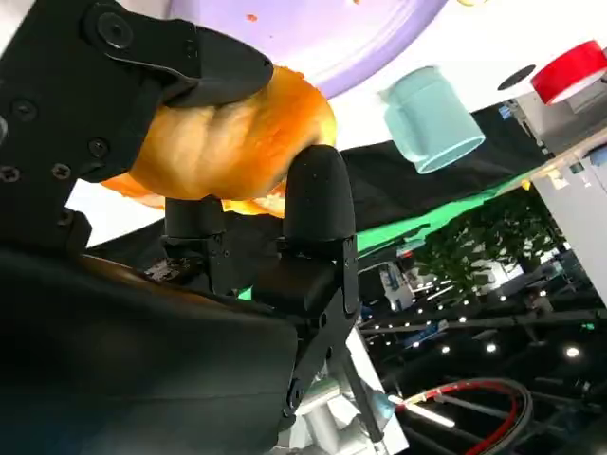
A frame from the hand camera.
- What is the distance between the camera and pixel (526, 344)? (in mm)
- 4198 millimeters.
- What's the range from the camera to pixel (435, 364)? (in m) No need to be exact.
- 4.79 meters.
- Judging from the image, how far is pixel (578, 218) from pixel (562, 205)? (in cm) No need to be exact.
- 13 centimeters.
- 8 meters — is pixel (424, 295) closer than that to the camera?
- Yep.
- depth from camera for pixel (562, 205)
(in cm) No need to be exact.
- 254 centimeters.
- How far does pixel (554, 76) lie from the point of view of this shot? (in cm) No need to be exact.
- 57 centimeters.
